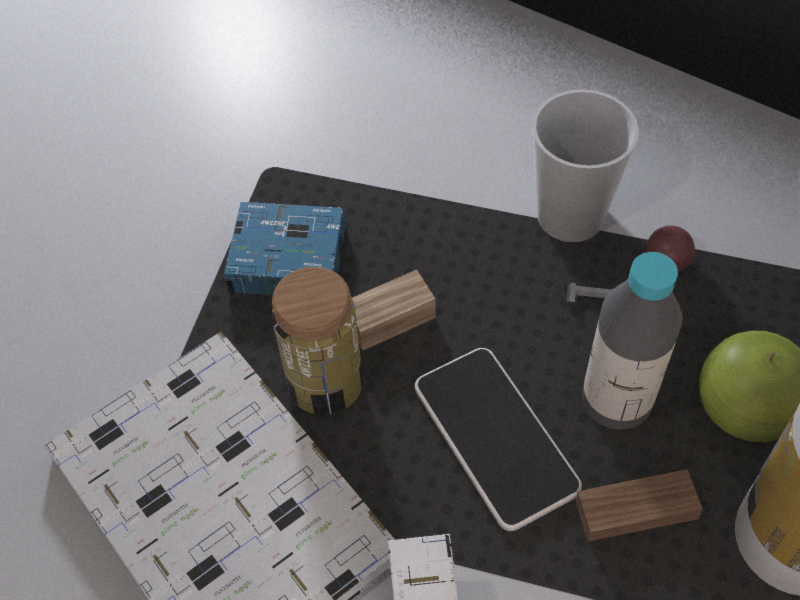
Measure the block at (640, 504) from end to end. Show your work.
True size ≈ 8.7 cm
Edge pixels: (580, 516), (696, 493)
Apparent size = √((696 - 580)² + (516 - 493)²) = 118 px
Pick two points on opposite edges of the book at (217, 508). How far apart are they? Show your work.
True size ≈ 15.9 cm
Edge pixels: (128, 569), (314, 443)
Apparent size = √((314 - 128)² + (569 - 443)²) = 225 px
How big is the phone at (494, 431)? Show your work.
True size ≈ 14.4 cm
Edge pixels: (451, 362), (546, 513)
Apparent size = √((546 - 451)² + (513 - 362)²) = 178 px
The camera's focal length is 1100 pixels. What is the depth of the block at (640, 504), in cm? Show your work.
Distance from the camera = focal length · true size / apparent size = 1100 · 8.7 / 118 = 81.1 cm
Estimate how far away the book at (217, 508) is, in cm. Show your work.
Distance from the camera = focal length · true size / apparent size = 1100 · 15.9 / 225 = 77.7 cm
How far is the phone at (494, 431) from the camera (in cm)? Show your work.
Distance from the camera = focal length · true size / apparent size = 1100 · 14.4 / 178 = 89.0 cm
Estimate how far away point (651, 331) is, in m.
0.741
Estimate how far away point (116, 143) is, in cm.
102.7
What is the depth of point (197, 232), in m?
0.967
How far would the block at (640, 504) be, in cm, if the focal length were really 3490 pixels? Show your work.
Distance from the camera = focal length · true size / apparent size = 3490 · 8.7 / 118 = 257.3 cm
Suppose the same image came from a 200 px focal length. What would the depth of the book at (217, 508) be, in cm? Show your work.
Distance from the camera = focal length · true size / apparent size = 200 · 15.9 / 225 = 14.1 cm
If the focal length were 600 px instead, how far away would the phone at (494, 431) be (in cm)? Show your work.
Distance from the camera = focal length · true size / apparent size = 600 · 14.4 / 178 = 48.5 cm
